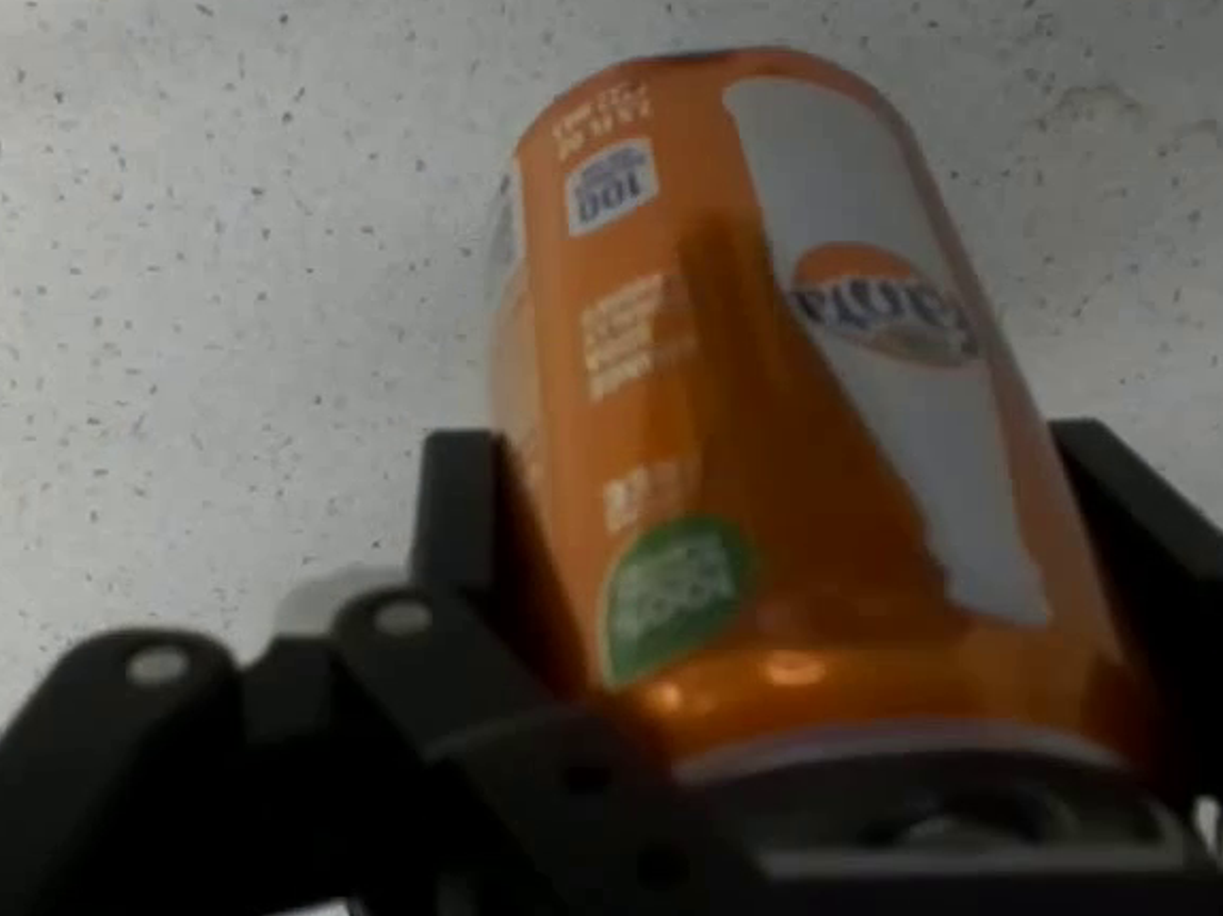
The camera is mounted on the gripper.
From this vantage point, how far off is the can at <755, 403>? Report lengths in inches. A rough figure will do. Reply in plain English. The can at <755, 403> sits 5in from the camera.
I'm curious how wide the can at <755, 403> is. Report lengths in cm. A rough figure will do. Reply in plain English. To fit around the can at <755, 403>, the fingers should spread 5cm.
